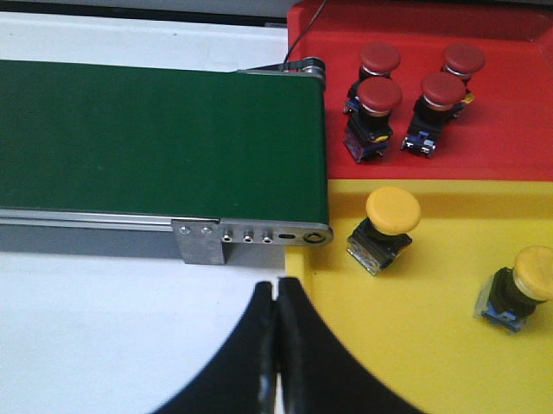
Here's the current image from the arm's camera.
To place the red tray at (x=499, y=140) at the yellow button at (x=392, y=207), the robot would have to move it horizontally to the left in the image.
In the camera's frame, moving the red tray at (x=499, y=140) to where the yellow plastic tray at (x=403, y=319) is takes 12.9 centimetres left, 15.2 centimetres down and 10.6 centimetres back.
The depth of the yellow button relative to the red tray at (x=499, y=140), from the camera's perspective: closer.
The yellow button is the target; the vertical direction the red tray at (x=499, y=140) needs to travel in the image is down.
